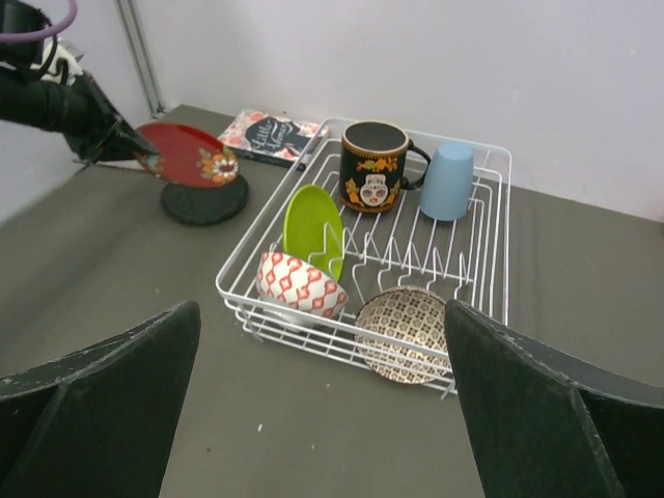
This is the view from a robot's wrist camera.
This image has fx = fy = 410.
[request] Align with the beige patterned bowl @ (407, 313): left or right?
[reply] right
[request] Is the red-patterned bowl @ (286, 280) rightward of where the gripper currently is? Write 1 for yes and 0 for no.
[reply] 0
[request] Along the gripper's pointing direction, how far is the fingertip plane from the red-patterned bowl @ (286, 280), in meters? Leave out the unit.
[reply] 0.177
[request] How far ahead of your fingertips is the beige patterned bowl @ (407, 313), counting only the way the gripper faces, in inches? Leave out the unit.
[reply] 5.8
